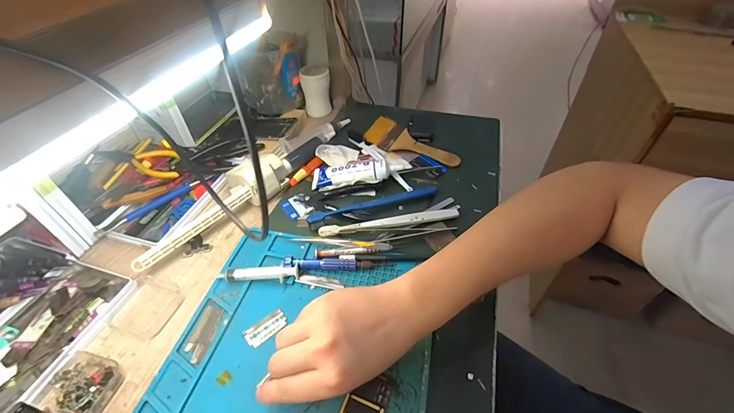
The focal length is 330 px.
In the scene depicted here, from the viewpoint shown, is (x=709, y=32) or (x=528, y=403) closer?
(x=528, y=403)

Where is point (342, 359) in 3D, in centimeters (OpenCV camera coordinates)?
(-1.8, 11.2, 24.5)

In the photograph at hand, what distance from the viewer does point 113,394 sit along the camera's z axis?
306 mm

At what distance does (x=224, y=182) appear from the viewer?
492 millimetres

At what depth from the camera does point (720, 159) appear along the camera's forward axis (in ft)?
1.915

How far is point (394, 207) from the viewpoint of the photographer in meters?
0.462

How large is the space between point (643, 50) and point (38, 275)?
3.574ft

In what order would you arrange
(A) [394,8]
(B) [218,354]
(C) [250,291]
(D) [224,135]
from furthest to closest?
1. (A) [394,8]
2. (D) [224,135]
3. (C) [250,291]
4. (B) [218,354]

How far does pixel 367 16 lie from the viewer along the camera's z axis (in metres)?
1.126

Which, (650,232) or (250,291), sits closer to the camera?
(650,232)

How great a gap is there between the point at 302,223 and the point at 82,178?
329 mm

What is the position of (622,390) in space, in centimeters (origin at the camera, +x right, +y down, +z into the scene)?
(72.2, 51.8, 94.5)

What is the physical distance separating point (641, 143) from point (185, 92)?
0.926 m

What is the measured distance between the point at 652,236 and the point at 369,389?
260mm

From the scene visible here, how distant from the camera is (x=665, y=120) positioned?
590 mm

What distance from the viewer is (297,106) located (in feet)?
2.054

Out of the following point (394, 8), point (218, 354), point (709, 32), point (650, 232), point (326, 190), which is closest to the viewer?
point (650, 232)

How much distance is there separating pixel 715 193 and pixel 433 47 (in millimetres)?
2037

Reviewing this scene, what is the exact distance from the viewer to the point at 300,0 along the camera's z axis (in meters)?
0.556

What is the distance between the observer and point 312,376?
9.82 inches

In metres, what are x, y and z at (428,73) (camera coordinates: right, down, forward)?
(0.401, -0.862, 2.175)

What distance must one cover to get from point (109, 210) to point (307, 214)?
0.267 metres

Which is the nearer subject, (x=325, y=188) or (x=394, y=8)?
(x=325, y=188)
